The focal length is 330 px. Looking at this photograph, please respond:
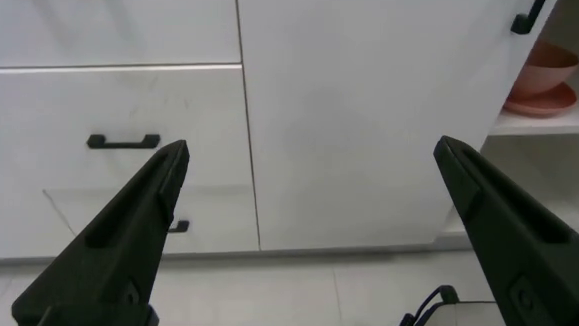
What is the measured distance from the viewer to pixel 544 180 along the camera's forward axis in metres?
0.826

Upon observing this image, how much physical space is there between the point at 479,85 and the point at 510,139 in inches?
22.75

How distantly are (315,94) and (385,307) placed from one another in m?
0.521

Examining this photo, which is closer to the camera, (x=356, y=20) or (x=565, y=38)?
(x=356, y=20)

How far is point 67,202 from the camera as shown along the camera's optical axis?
1.923ft

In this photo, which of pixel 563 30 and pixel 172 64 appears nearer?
pixel 172 64

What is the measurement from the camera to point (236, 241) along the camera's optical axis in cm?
66.6

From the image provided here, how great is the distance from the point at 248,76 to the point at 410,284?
0.611 m

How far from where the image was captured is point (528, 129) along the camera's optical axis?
551mm

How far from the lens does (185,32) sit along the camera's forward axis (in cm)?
40.1

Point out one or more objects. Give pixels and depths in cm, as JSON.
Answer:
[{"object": "bowl", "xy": [546, 70], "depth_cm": 54.9}]

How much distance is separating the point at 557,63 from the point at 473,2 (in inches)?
13.71

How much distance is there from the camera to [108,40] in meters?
0.407

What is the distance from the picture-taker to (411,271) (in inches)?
30.73

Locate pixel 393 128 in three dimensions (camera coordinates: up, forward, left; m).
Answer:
(0.053, 0.507, -0.161)

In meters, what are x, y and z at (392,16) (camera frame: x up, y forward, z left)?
(0.177, 0.398, -0.125)

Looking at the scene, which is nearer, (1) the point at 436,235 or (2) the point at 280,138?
(2) the point at 280,138

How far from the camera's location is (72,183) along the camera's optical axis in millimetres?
554
